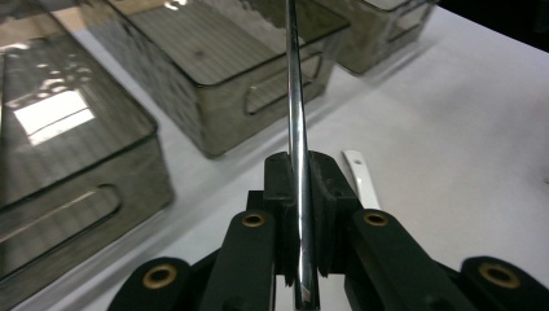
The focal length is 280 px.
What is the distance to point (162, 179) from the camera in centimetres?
17.8

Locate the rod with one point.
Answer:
(291,78)

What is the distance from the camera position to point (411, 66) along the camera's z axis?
13.60 inches

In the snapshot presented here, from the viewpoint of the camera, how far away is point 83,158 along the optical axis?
0.707ft

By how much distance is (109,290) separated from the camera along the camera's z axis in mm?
165

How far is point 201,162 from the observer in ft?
0.75

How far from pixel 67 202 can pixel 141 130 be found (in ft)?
0.21

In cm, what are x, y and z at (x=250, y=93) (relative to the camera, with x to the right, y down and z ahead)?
(-1.7, -4.5, 20.4)

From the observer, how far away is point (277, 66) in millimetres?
202

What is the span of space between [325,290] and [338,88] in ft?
0.68

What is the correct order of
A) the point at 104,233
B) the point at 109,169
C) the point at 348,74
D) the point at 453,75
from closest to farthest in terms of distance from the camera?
the point at 109,169 → the point at 104,233 → the point at 348,74 → the point at 453,75

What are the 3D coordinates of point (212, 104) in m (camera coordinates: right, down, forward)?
(-0.040, -0.033, 0.181)

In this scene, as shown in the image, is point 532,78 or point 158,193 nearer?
point 158,193

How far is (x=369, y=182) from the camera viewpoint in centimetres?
22.0

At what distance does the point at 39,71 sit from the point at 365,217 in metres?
0.33

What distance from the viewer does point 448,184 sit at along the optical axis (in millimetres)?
242

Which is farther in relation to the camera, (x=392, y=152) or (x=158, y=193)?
(x=392, y=152)

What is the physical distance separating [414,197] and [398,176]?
0.071ft
